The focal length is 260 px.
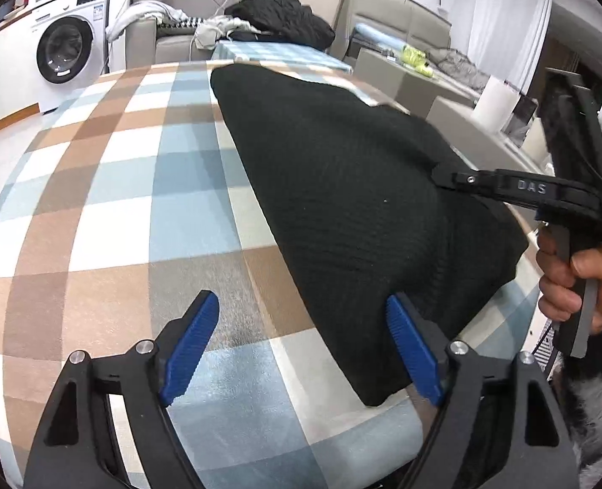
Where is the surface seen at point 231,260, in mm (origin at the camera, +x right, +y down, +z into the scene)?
(-53, 12, 195)

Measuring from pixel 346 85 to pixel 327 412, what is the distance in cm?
70.0

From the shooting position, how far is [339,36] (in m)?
2.238

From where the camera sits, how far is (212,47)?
1307 mm

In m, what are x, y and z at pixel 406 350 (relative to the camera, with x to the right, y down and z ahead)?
(0.042, 0.044, 0.094)

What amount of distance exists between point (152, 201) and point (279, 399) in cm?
19.6

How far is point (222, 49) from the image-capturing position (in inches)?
46.91

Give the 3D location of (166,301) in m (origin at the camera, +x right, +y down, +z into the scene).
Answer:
(-0.093, 0.041, 0.160)

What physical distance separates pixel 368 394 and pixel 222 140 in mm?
307

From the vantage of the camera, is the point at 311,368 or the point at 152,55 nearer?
the point at 311,368

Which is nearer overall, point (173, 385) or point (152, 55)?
point (173, 385)

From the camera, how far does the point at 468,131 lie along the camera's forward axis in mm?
519

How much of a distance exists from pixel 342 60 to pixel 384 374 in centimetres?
320.6

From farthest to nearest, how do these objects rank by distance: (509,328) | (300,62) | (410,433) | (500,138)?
1. (300,62)
2. (500,138)
3. (509,328)
4. (410,433)

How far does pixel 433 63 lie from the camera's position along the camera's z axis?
220.5 centimetres

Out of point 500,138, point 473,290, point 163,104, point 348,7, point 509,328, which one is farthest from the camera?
point 348,7

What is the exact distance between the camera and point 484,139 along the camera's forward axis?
48.4cm

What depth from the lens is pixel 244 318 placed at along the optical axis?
0.168 metres

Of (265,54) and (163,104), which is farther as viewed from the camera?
(265,54)

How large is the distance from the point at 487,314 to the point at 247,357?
0.232m

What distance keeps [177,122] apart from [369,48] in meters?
2.769

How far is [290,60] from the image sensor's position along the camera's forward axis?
107.9 cm

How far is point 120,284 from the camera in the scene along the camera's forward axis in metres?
0.157
